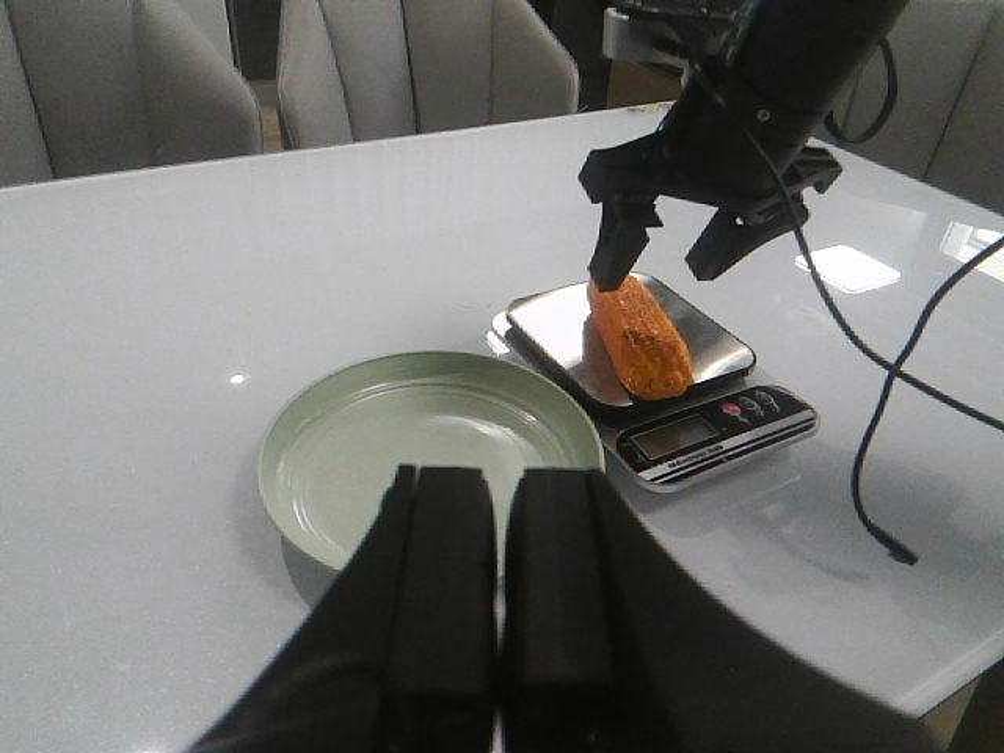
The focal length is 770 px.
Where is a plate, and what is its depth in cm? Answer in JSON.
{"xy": [416, 408], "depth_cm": 51.0}
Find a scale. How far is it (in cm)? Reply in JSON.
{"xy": [681, 440], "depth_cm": 47.3}
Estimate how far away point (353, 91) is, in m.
1.19
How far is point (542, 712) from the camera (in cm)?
7.6
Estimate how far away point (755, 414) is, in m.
0.50
